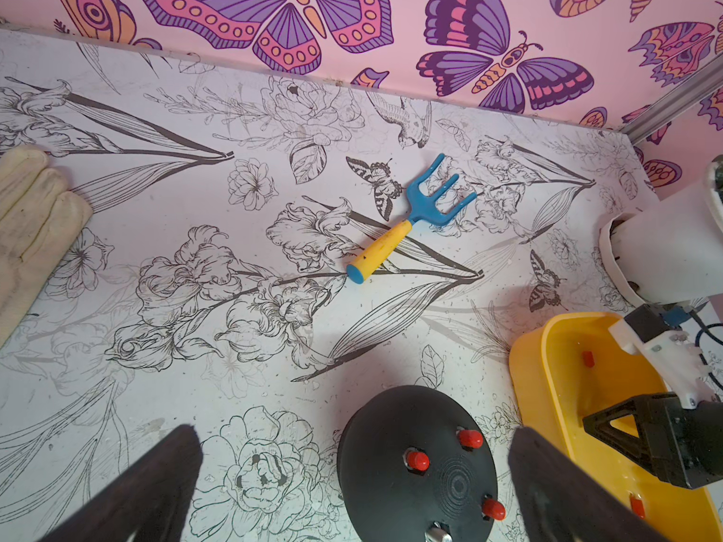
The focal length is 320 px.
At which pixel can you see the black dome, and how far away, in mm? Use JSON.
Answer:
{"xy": [389, 507], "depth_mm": 200}

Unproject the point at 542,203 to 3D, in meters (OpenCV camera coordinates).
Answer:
(0.289, -0.102, 0.512)

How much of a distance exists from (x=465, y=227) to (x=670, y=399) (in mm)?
261

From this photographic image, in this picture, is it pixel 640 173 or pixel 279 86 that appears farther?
pixel 640 173

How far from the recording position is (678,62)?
566 millimetres

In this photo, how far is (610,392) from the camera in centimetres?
40.8

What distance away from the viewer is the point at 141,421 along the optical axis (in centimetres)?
25.8

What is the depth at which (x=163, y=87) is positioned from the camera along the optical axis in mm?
367

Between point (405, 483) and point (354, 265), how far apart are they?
0.638 feet

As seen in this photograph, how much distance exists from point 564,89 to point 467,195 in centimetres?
31.5

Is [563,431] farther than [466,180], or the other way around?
[466,180]

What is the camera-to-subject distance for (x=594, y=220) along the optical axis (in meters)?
0.538

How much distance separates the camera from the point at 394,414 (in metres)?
0.235

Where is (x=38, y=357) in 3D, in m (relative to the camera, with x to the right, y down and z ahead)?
(-0.259, 0.065, 0.250)

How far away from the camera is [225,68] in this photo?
40.5 cm

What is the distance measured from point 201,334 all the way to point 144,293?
6.2 centimetres

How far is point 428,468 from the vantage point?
0.671ft

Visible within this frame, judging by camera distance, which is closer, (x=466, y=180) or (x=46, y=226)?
(x=46, y=226)
